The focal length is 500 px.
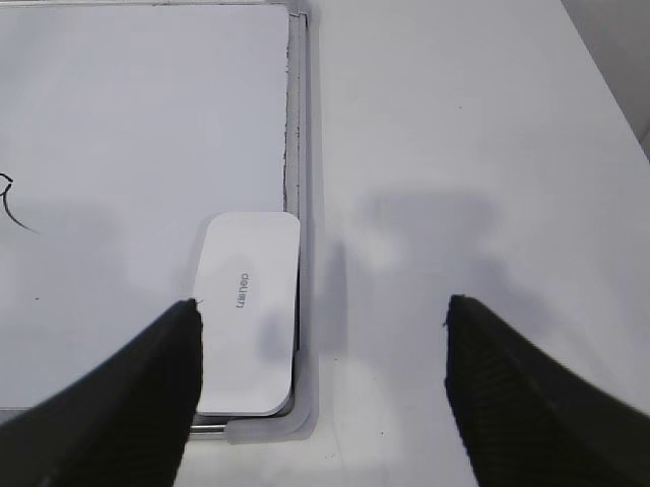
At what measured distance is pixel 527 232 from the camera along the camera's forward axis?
0.37 meters

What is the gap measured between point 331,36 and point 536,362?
47.3cm

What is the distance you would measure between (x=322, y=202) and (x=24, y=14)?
39.6 centimetres

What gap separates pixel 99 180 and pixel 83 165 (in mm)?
22

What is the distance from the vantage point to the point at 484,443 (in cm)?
9.8

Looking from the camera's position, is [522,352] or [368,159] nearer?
[522,352]

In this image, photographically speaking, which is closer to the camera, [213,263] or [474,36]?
[213,263]

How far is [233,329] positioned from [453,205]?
0.20m

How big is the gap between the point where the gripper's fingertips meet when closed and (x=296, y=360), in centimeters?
18.2

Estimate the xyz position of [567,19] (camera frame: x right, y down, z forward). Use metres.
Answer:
(0.252, -0.216, 0.528)

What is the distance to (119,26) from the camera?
0.51 m

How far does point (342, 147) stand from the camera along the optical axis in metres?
0.42

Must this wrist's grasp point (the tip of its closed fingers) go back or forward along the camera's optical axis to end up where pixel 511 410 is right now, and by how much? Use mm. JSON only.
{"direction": "back", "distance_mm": 35}

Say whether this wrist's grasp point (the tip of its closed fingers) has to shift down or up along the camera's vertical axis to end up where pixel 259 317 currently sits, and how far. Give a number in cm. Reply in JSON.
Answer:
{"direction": "down", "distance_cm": 2.6}

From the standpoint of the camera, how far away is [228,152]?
15.99 inches

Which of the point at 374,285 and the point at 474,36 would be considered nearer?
the point at 374,285

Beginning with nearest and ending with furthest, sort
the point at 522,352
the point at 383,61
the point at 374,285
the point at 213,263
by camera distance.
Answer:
the point at 522,352, the point at 213,263, the point at 374,285, the point at 383,61

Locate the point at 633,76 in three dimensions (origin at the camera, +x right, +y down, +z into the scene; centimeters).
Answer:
(41.1, -20.0, 67.5)

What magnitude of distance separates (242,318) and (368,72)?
29.1 centimetres

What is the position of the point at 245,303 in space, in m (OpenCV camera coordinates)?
(-0.047, 0.045, 0.285)

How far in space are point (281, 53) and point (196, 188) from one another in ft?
0.60

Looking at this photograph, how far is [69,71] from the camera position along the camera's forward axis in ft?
1.53

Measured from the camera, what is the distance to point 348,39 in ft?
1.66

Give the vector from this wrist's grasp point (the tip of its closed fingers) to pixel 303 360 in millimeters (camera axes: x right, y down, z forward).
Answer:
(-13, 55, 174)

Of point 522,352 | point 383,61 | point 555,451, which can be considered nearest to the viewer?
point 555,451

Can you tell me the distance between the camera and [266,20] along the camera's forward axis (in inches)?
20.39

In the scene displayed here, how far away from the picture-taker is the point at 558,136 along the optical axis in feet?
1.40
